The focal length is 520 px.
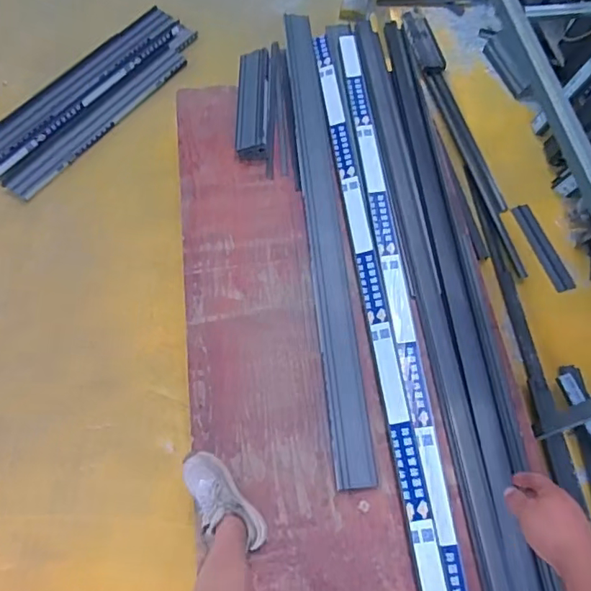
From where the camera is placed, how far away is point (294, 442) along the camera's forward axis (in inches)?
55.69

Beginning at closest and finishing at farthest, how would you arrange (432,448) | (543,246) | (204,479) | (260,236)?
(204,479), (432,448), (260,236), (543,246)

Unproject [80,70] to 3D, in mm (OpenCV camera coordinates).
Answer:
(-886, -932, 2156)

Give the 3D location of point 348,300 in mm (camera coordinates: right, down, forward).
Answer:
(159, 14, 1550)

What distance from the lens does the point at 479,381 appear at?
1445mm

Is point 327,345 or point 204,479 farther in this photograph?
point 327,345

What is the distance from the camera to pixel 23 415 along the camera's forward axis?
167.3 cm

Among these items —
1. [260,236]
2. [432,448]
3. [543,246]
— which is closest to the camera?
[432,448]

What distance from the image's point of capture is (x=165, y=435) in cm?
158.9

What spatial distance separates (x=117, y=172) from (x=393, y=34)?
1.181 metres

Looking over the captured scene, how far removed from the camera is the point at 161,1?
240.2 centimetres

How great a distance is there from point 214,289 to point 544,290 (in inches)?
44.75

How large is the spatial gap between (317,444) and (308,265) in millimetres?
532

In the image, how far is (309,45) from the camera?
6.360 ft

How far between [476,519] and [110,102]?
6.352 ft

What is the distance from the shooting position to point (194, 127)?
1.822 metres

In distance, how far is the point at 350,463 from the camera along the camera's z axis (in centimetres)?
135.9

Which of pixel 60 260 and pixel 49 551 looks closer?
pixel 49 551

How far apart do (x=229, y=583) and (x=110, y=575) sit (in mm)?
699

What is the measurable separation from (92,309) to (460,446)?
49.53 inches

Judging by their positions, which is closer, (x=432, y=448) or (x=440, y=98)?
(x=432, y=448)

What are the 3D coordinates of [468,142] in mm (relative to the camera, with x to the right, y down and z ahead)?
(692, -611, 2031)

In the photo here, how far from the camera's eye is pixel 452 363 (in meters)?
1.466
